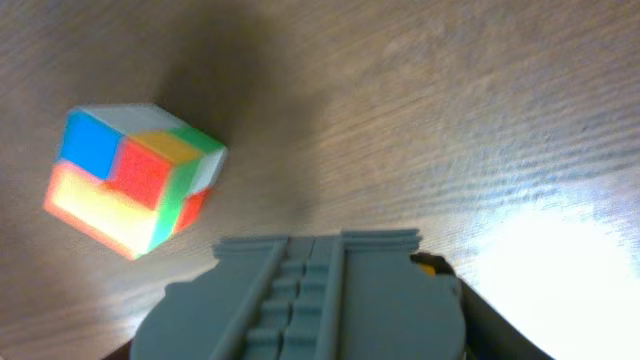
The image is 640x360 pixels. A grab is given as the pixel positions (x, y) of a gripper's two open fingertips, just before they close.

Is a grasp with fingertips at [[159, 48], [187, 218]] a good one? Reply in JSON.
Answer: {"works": false, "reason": "finger_hits_object"}

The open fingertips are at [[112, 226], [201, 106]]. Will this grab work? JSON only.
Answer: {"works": true}

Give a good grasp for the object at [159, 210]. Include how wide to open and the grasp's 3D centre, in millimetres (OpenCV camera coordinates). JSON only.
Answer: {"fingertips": [[91, 107], [212, 232]], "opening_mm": 89, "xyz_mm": [-86, -4, 168]}

